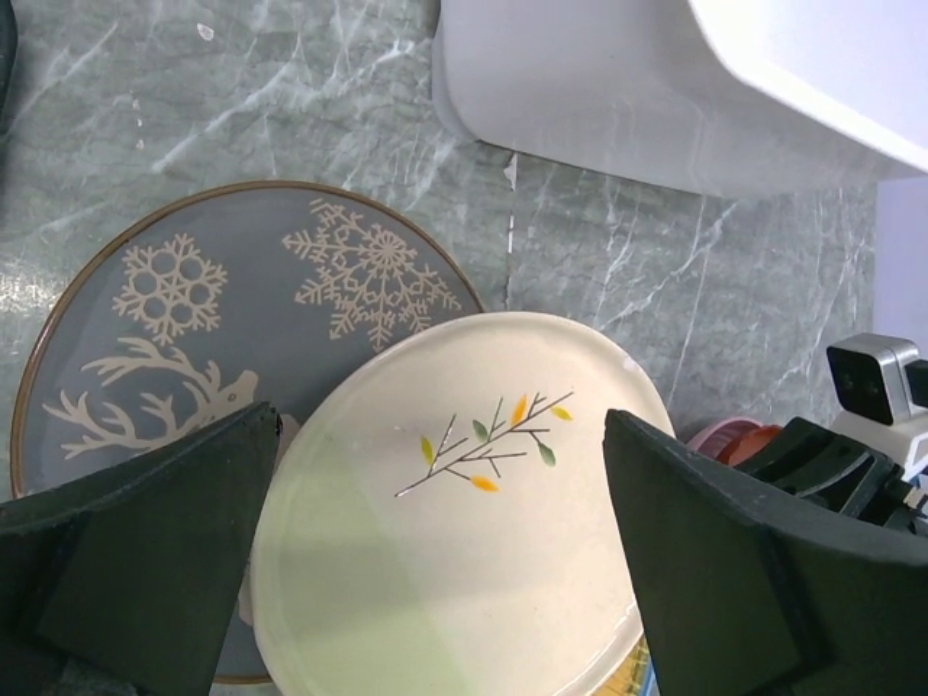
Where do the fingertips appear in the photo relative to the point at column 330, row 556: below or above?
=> In the photo, the fingertips are above the point at column 330, row 556.
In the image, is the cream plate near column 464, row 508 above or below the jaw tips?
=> The cream plate near column 464, row 508 appears below the jaw tips in the image.
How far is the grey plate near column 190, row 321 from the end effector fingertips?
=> 5.3 in in a straight line.
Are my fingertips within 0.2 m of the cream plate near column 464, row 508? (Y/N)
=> Y.
